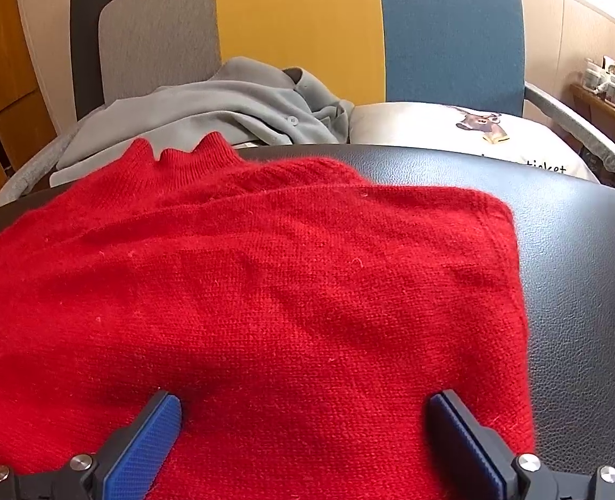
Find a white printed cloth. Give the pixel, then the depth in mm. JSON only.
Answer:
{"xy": [460, 130], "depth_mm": 495}

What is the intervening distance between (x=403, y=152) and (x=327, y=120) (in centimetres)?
41.8

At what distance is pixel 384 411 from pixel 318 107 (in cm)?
66.0

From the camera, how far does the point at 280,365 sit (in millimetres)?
108

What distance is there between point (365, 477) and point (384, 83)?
77.4 cm

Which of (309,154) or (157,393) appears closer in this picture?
(157,393)

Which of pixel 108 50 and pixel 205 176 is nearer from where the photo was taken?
pixel 205 176

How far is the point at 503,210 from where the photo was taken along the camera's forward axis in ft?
0.524

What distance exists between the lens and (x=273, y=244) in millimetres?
153

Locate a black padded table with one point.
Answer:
(604,354)

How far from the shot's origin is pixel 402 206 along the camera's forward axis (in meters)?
0.167

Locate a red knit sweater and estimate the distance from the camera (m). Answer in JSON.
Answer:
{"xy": [257, 274], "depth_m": 0.141}

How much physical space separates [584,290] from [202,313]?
218mm

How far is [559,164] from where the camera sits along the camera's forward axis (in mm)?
452

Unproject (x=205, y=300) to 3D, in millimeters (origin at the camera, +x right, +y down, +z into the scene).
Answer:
(-43, 21, 133)

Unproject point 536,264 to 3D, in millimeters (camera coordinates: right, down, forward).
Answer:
(143, 3, 168)

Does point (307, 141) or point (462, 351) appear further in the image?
point (307, 141)

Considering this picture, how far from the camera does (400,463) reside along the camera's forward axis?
0.080m

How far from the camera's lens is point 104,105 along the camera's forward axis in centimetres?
77.0

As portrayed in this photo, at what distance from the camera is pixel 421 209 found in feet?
0.540

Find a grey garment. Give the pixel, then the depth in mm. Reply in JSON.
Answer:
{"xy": [215, 109], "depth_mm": 535}
